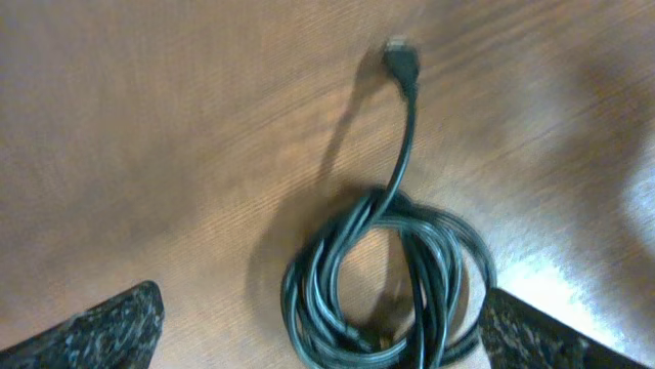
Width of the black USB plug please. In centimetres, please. 2.2 cm.
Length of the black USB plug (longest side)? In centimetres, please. 3.7 cm.
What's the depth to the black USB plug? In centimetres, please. 22.6 cm.
